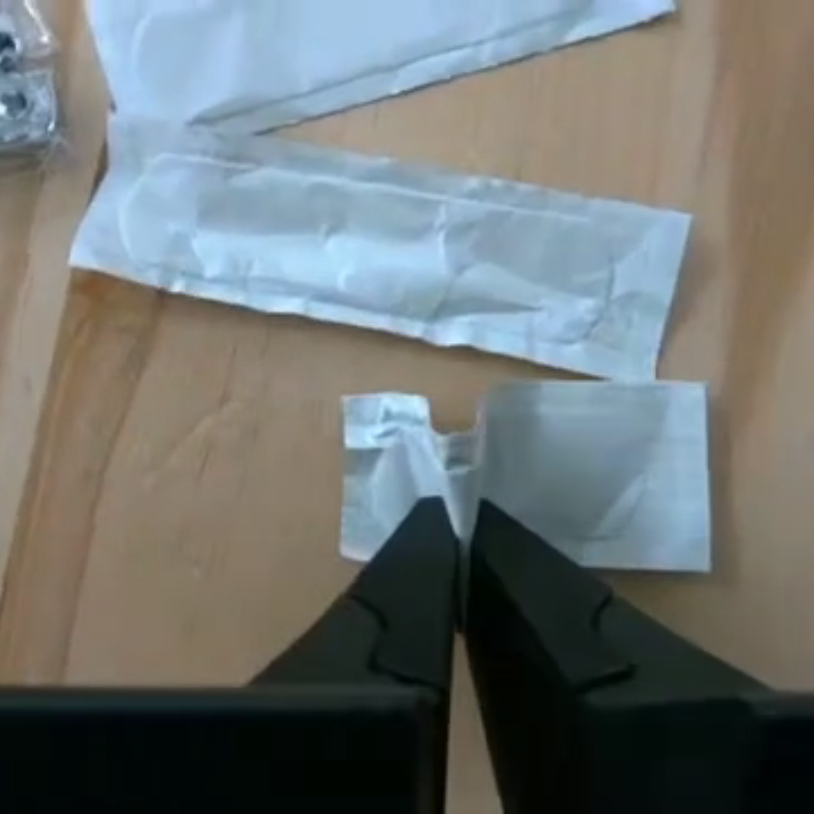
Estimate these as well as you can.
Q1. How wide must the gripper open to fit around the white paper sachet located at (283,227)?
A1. About 21 mm

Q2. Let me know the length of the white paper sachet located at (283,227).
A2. About 74 mm

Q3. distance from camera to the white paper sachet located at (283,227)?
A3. About 94 mm

